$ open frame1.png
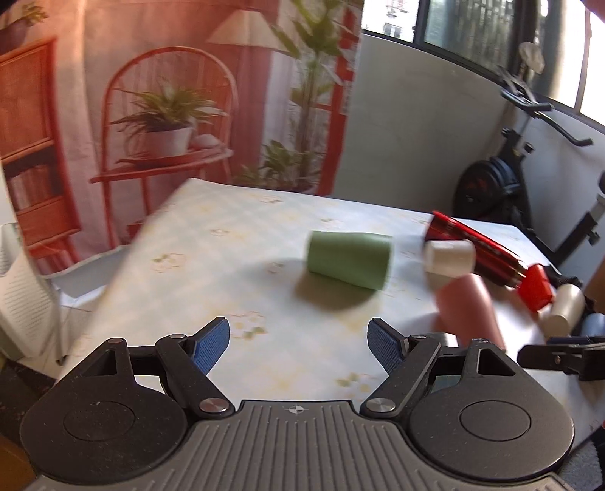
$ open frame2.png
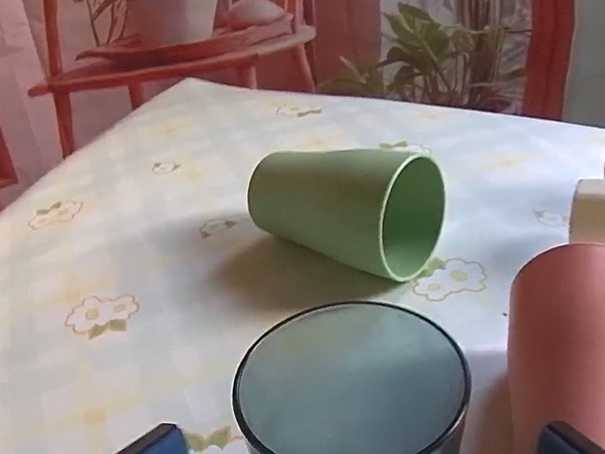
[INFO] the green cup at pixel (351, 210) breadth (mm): 64
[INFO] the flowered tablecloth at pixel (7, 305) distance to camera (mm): 349
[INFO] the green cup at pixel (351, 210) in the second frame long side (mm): 117
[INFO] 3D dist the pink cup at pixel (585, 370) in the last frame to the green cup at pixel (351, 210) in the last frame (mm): 150
